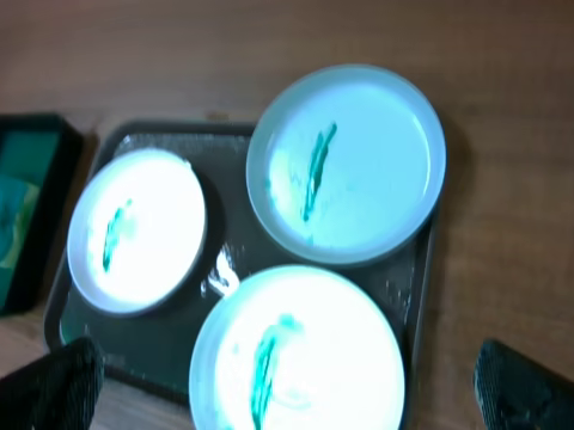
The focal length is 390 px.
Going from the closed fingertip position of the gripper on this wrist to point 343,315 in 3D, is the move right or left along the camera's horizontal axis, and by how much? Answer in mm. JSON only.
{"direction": "right", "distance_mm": 49}

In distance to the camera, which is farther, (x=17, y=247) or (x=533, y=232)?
(x=17, y=247)

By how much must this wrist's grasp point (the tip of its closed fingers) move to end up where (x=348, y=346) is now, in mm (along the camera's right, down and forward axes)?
(52, 78, 235)

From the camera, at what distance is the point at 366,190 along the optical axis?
14.22 inches

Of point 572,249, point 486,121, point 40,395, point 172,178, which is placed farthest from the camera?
point 172,178

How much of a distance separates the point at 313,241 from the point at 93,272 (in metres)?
0.264

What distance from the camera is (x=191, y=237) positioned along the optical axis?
41.8 centimetres

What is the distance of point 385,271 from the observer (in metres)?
0.345

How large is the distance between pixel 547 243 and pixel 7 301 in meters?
0.557

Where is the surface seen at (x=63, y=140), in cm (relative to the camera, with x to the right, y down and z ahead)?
(-28.3, -9.5, 49.0)

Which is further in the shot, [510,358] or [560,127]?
[560,127]

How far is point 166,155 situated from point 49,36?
37.9 cm

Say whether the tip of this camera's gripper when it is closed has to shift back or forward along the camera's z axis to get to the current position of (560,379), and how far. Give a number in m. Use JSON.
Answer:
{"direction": "back", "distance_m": 0.024}

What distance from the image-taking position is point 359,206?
1.186 feet

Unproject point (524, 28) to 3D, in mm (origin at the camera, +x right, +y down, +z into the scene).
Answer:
(228, -180, 367)

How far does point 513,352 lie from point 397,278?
26.5 centimetres

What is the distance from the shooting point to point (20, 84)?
60.9 centimetres

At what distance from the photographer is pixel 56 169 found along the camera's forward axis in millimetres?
486

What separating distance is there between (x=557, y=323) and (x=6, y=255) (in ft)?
1.929

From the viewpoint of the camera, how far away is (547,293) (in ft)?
0.994

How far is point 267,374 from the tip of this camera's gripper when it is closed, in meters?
0.278

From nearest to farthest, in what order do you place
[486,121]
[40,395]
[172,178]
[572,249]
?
[40,395] → [572,249] → [486,121] → [172,178]

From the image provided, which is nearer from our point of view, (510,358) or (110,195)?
(510,358)

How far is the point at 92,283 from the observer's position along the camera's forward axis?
0.440 m

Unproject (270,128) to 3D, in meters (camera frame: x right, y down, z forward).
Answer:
(-0.016, -0.088, 0.392)

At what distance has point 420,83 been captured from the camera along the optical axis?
1.268 ft

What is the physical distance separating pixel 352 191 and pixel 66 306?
35.9 centimetres
